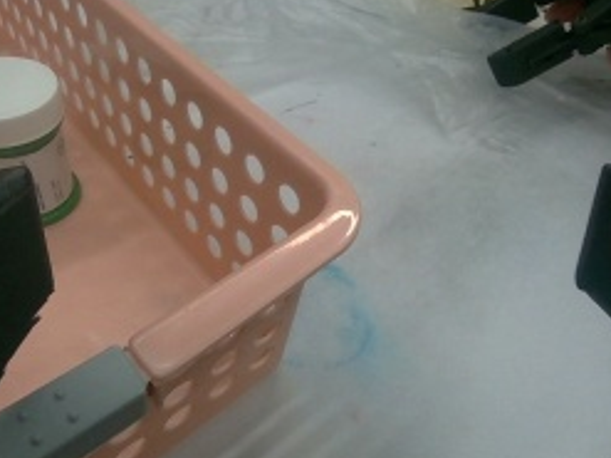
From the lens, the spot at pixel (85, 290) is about 19.7 cm away.
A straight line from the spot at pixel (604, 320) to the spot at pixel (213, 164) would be 17.1 cm long.
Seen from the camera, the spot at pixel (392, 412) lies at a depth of 18.5 cm.
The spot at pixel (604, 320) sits 22.4 cm from the camera.
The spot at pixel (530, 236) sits 25.0 cm from the camera.
